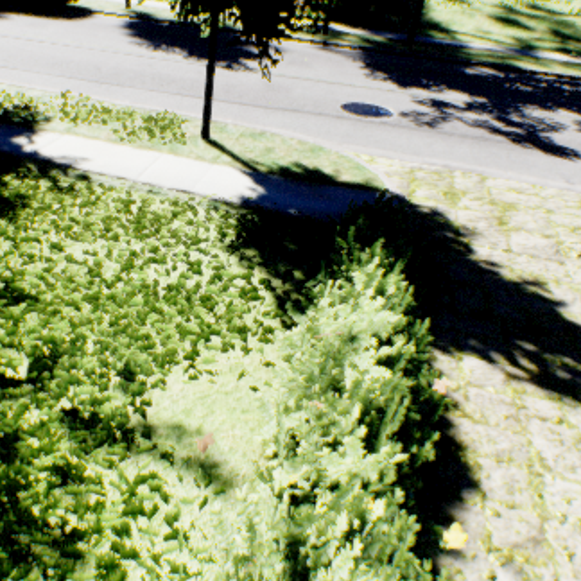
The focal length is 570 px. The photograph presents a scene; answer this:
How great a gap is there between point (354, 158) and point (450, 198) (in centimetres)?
170

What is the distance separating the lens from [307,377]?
13.4 ft

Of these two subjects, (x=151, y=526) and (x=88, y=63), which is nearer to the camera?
(x=151, y=526)

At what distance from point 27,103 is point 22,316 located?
7183 mm

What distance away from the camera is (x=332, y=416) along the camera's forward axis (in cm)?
375

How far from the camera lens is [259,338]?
17.0ft

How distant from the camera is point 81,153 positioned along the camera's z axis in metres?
8.43

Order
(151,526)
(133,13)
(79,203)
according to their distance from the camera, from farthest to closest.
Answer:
(133,13)
(79,203)
(151,526)

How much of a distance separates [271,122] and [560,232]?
17.5 feet

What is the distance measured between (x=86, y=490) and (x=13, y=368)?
1.22 metres

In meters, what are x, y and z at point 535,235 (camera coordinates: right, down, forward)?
(3.22, -0.78, 8.32)

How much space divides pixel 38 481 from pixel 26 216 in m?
4.12

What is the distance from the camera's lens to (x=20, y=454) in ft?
10.6

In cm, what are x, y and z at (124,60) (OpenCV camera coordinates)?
(-419, -584, 1366)

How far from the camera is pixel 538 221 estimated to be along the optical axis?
8.69m

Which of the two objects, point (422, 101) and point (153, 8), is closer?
point (422, 101)

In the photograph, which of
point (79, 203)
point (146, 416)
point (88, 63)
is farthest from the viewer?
point (88, 63)

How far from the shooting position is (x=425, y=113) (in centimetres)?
1271

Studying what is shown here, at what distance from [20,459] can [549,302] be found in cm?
575

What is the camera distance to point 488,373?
538cm

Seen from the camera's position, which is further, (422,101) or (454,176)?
(422,101)

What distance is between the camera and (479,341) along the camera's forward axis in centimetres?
584

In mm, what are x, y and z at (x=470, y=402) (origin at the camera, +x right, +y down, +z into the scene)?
(1395, 875, 4957)
